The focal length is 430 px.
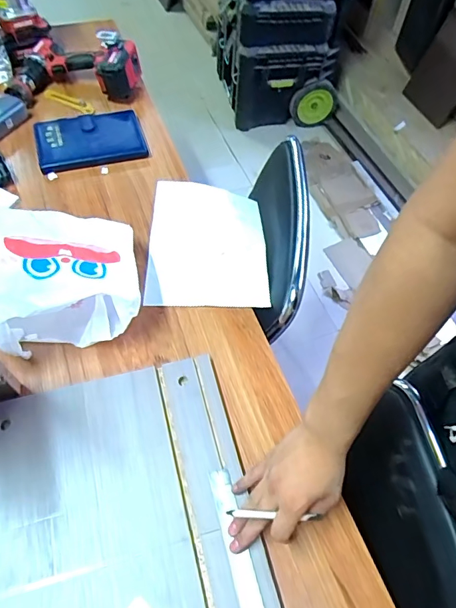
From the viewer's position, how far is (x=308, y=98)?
6.526 feet

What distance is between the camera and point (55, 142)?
0.869 metres

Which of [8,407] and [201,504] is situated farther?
[8,407]

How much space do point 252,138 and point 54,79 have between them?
1.194 meters

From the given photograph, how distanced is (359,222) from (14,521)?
158.7cm

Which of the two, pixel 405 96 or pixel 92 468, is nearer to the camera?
pixel 92 468

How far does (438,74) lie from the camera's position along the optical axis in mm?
1928

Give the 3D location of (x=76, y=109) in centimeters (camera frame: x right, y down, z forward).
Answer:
(-33.1, -42.4, 95.2)

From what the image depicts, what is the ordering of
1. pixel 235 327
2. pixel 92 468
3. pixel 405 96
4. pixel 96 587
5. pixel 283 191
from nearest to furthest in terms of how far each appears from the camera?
pixel 96 587 → pixel 92 468 → pixel 235 327 → pixel 283 191 → pixel 405 96

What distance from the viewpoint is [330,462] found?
18.44 inches

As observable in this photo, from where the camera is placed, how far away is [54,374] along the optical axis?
0.631 meters

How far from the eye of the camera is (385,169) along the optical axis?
1.968 metres

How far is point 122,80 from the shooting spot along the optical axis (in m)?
0.940

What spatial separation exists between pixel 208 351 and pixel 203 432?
0.421ft

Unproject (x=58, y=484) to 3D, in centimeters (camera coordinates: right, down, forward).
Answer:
(-21.0, 22.3, 53.5)

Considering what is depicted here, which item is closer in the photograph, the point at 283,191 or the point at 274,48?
the point at 283,191

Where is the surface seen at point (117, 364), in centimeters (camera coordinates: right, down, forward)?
(-16.4, 9.0, 64.5)

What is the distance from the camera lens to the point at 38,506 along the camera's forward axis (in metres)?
0.520

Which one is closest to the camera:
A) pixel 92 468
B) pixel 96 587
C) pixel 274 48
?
pixel 96 587

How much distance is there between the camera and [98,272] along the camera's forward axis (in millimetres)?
600

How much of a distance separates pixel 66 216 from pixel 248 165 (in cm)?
145.0

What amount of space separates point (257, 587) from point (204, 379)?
0.265 meters

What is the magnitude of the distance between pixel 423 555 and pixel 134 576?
1.145 feet
